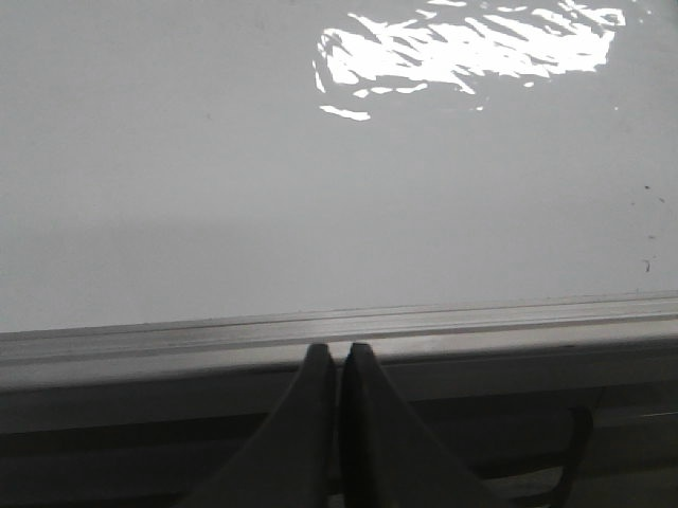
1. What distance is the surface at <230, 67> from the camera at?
Looking through the camera, the surface at <230, 67> is about 19.6 centimetres away.
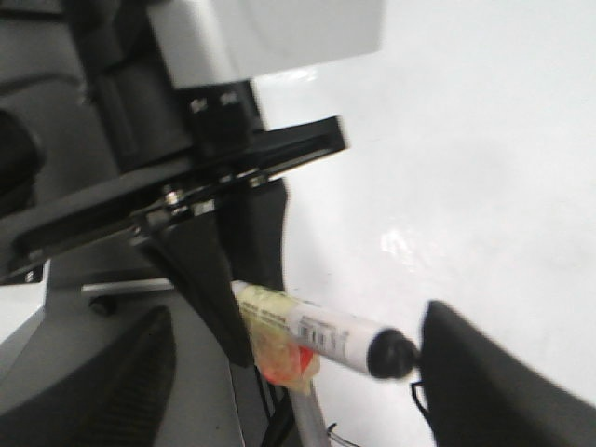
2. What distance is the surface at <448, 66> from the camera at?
Looking through the camera, the surface at <448, 66> is about 41.0 centimetres away.
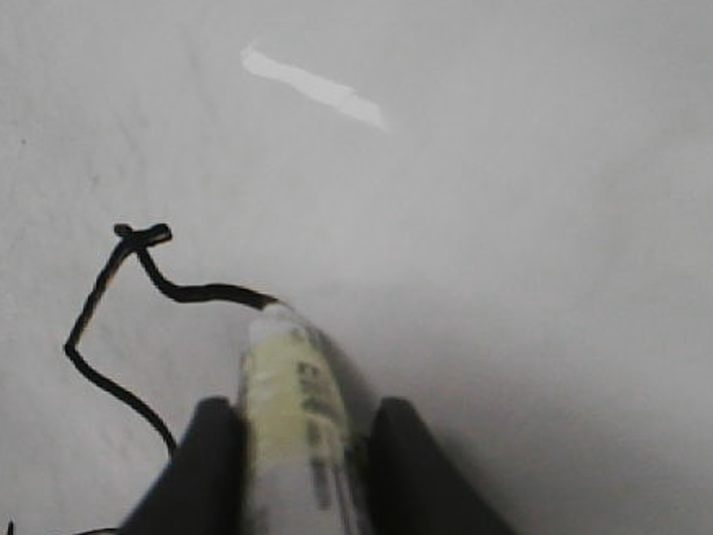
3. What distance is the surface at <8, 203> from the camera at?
Looking through the camera, the surface at <8, 203> is about 22.0 centimetres away.
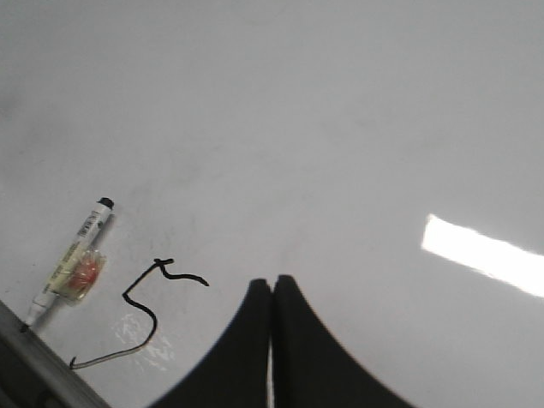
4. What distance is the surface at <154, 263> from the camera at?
Looking through the camera, the surface at <154, 263> is about 38.2 centimetres away.
